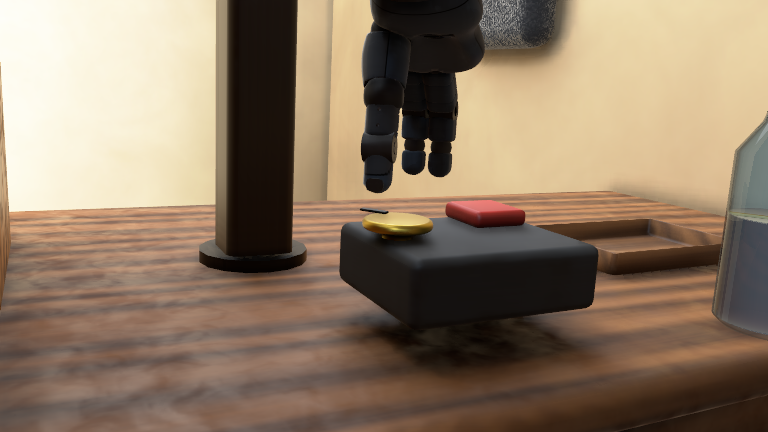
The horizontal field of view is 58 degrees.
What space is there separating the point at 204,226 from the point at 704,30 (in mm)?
867

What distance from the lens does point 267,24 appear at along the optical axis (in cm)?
63.8

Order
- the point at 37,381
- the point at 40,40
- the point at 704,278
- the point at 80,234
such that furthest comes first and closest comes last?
the point at 40,40, the point at 80,234, the point at 704,278, the point at 37,381

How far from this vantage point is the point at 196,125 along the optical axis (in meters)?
2.460

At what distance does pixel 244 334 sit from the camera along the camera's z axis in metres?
0.503

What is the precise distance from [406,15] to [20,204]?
2251 millimetres

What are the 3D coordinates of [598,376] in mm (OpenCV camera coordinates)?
(144, 107, 460)

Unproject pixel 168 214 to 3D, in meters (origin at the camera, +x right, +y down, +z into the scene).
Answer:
(-0.285, -0.002, 0.908)

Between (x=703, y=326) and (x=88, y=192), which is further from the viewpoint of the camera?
(x=88, y=192)

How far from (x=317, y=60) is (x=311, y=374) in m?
2.287

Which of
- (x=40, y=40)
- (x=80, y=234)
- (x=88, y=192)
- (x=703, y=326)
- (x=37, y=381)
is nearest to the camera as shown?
(x=37, y=381)

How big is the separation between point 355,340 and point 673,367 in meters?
0.225

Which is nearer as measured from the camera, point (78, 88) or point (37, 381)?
point (37, 381)

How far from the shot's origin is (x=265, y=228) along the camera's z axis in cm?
67.6

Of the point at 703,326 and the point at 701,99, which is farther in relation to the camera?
the point at 701,99

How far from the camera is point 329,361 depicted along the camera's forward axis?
1.518 feet

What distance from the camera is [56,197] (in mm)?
2304

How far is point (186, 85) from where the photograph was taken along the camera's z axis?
241.8cm

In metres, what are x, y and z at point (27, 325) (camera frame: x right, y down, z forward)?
(-0.259, 0.080, 0.500)

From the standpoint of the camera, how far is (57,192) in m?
2.303

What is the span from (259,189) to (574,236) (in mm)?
410

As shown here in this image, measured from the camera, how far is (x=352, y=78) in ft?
7.963

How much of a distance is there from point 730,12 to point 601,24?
0.286 meters
